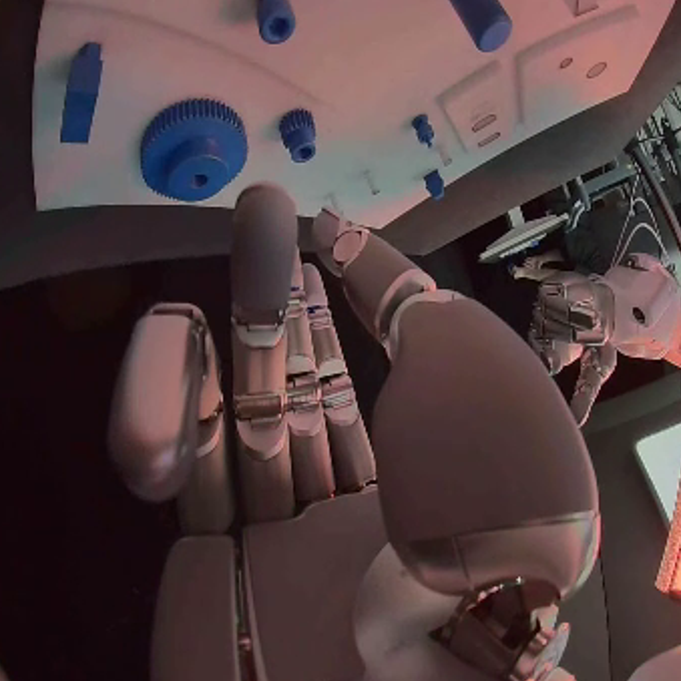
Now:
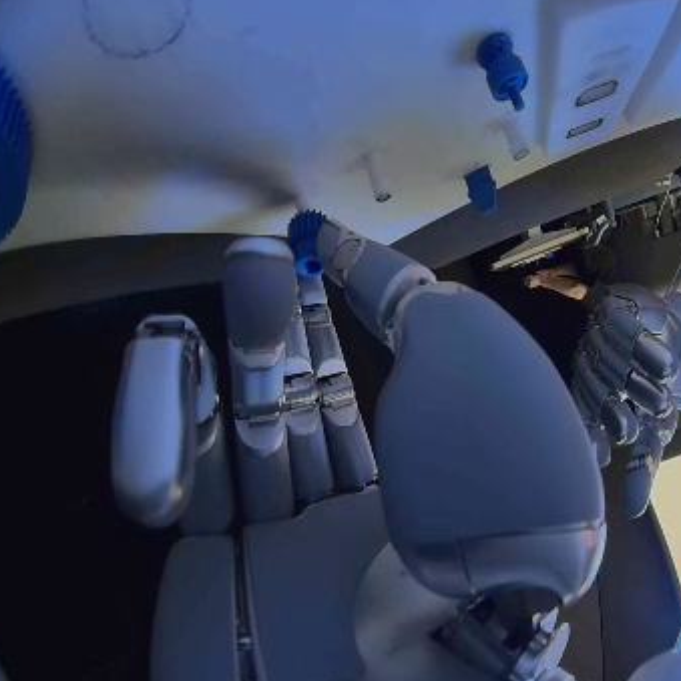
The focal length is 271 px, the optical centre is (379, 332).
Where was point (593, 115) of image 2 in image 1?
[490, 132]
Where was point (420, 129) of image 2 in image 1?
[391, 157]
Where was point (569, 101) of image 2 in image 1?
[468, 130]
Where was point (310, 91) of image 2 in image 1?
[343, 149]
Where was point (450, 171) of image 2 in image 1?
[414, 175]
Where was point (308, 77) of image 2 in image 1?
[343, 144]
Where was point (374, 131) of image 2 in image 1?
[369, 161]
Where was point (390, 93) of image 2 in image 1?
[375, 145]
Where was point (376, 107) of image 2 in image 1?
[370, 151]
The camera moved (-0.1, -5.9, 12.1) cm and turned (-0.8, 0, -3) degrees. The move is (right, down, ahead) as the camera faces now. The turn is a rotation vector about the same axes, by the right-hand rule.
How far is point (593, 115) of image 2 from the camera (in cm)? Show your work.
In image 1: (490, 132)
Lens distortion: too large to triangulate
Depth by eye ≈ 10.4 cm
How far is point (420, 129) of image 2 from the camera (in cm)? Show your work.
In image 1: (391, 157)
Lens distortion: too large to triangulate
Depth by eye ≈ 10.9 cm
